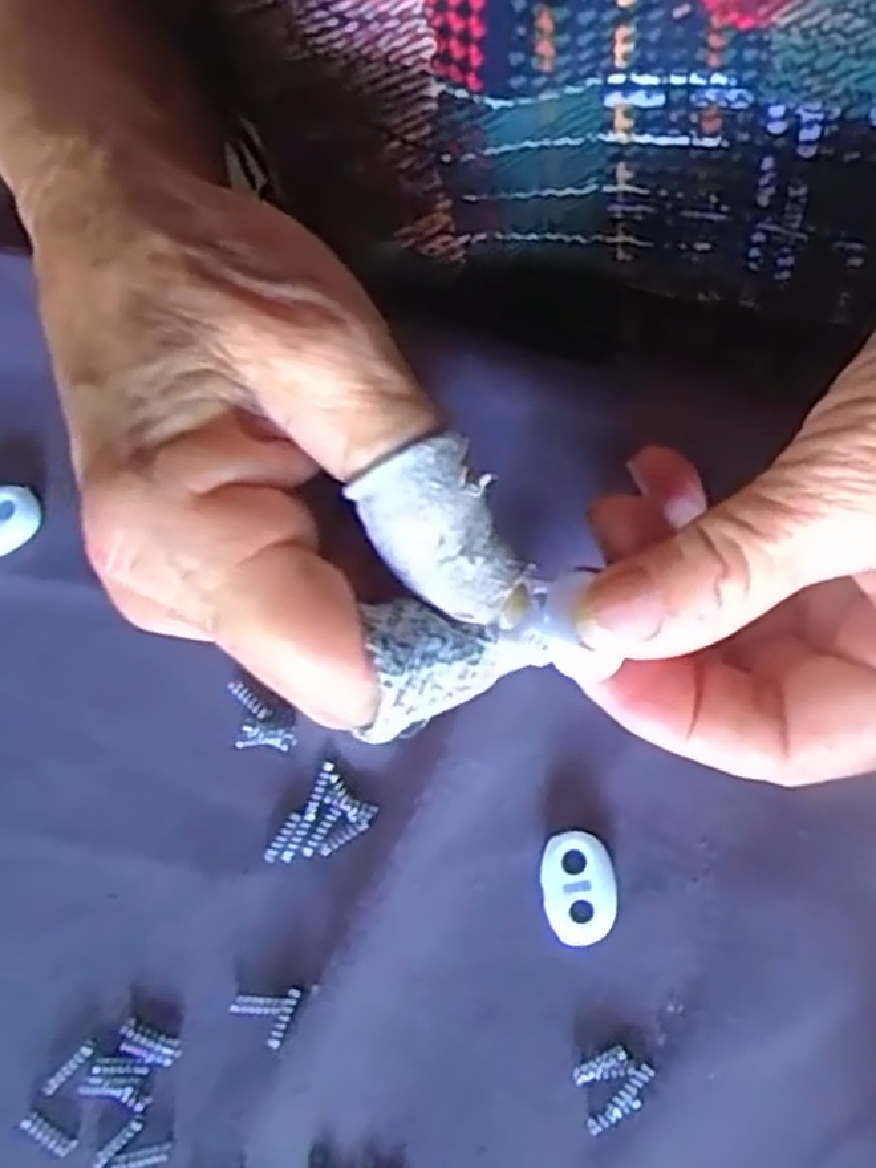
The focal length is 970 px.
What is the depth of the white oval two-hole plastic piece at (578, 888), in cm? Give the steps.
Edges: (571, 830), (586, 947)
True size ~ 2.5 cm
Apparent size = sqrt((586 - 571)**2 + (947 - 830)**2) = 118 px
Depth = focal length * true size / apparent size = 970 * 2.5 / 118 = 20.6 cm
